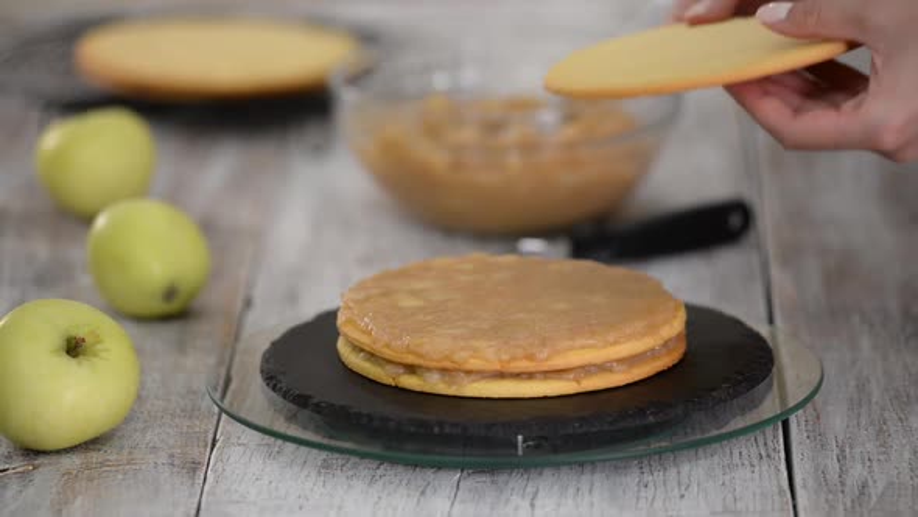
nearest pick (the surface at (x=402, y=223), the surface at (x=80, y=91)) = the surface at (x=402, y=223)
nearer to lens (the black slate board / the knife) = the black slate board
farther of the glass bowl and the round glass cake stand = the glass bowl
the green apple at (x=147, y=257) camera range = 1.28 metres
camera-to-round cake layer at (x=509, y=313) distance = 1.09 metres
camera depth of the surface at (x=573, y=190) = 1.40 metres
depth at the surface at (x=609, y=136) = 1.40 metres
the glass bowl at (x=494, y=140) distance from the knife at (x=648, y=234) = 0.12 metres
